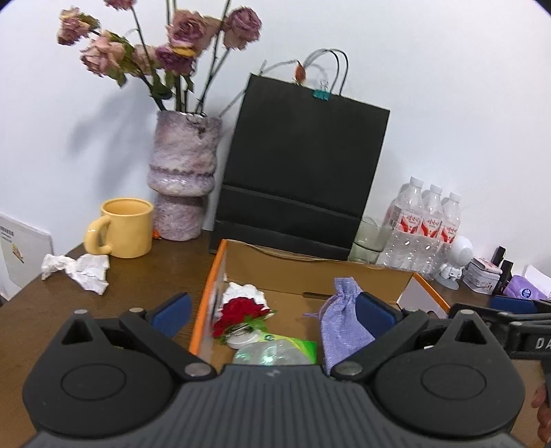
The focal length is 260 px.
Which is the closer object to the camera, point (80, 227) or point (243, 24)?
point (243, 24)

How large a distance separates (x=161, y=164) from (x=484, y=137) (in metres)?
0.772

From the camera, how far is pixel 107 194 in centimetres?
55.5

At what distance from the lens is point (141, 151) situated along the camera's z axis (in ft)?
1.708

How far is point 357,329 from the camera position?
10.73 inches

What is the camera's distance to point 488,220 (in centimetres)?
56.2

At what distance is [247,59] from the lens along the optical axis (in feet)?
1.474

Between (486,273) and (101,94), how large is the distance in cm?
112.9

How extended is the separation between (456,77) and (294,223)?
55.8 cm

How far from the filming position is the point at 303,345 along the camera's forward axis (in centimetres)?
26.6

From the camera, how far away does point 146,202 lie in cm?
41.8

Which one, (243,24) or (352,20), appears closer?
(243,24)

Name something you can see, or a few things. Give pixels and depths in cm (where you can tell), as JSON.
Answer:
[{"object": "mug", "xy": [125, 227], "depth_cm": 35.5}, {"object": "box", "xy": [287, 307], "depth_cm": 36.5}, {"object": "desk", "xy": [144, 275], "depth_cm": 34.9}, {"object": "green packet", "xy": [300, 346]}, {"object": "crumpled tissue", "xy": [81, 269], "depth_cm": 28.7}]

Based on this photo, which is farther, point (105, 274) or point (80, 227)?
point (80, 227)

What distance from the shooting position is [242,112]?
1.295 feet

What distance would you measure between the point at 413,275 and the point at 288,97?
37.5cm

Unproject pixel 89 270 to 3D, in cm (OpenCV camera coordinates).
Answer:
(-26.0, 5.5, 29.2)

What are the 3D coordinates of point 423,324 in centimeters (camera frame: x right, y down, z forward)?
(5.5, 3.4, 7.8)
